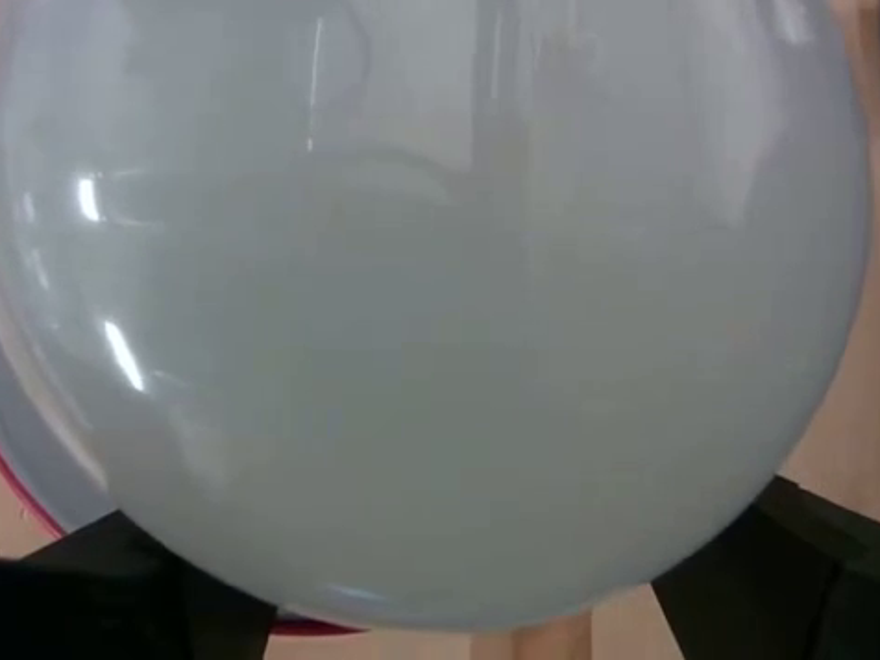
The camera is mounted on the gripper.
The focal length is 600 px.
TCP correction for the white dome at x=420, y=244: left: 0.9 centimetres, then up: 4.4 centimetres
